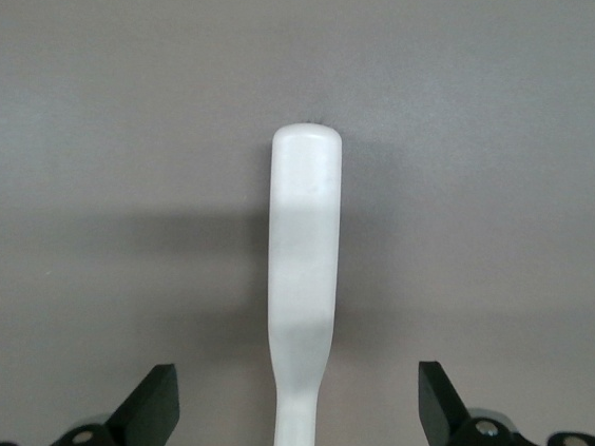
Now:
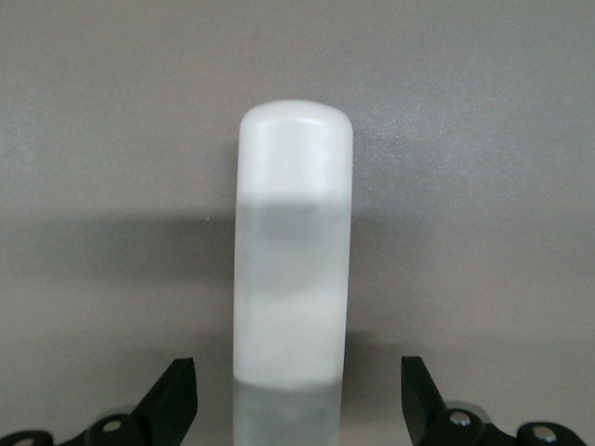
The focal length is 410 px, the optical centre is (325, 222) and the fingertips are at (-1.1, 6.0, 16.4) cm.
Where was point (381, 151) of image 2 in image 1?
[364, 151]
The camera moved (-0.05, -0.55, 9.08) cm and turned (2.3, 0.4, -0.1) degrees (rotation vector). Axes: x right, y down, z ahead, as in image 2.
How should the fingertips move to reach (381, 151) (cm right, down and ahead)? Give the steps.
In image 1: (364, 151)
Lens distortion: small
Without the rotation = (364, 151) rotated by (-2.3, -0.4, 0.1) degrees = (361, 168)
Disparity in x = 361 − 381 = -20 px
Pixels from centre = 361 − 325 = 36 px
Depth = (focal length × move right − pixels from centre × move ahead) ÷ disparity = (410 × (-0.05) − 36 × 9.08) ÷ (-20) = (-20.5 − 326.88) ÷ (-20) = -347.38 ÷ (-20) = 17.4 cm
Right of the camera = (x − centre x) × depth ÷ focal length = (381 − 325) × 17.4 ÷ 410 = 2.4 cm
Down from the camera = (y − centre y) × depth ÷ focal length = (151 − 222) × 17.4 ÷ 410 = -3.0 cm
Offset = (right, down, depth) − fingertips = (2.4, -3.0, 17.4) − (-1.1, 6.0, 16.4) = (3.5, -9.0, 1.0) cm
Between the fingers? no
